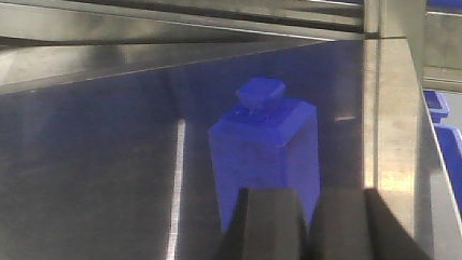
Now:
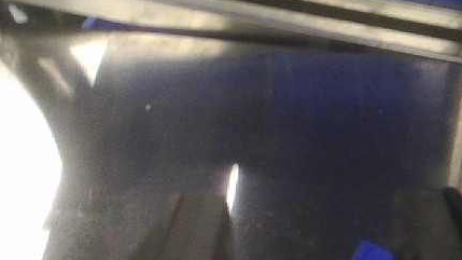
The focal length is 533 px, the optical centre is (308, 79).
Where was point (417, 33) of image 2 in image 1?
[316, 26]
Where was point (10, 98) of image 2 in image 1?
out of view
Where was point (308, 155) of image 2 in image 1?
[206, 107]
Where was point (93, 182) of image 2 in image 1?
out of view
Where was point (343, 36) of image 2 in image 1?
[244, 30]
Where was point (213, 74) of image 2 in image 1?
[110, 66]
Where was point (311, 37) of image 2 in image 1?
[214, 35]
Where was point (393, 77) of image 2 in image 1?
[294, 53]
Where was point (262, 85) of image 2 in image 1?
[161, 69]
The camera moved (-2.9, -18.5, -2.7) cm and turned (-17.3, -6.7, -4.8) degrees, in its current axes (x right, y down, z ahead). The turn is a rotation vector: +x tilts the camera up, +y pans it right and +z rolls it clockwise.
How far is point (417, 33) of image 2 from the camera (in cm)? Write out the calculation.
In image 1: (316, 26)
Lens distortion: small
Corrected for the turn = (316, 26) rotated by (17.3, 6.7, 4.8) degrees = (394, -145)
Shift in y = -145 - 33 = -178 px
Pixels from centre = -145 - 79 = -224 px
Depth = (focal length × move down - pixels from centre × move ahead) / shift = (533 × (-18.5) - (-224) × (-2.7)) / (-178) = (-9860.5 - 604.8) / (-178) = -10465.3 / (-178) = 58.8 cm
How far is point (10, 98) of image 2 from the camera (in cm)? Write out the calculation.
In image 1: out of view, so can't triangulate
Estimated depth ≈ 54.2 cm
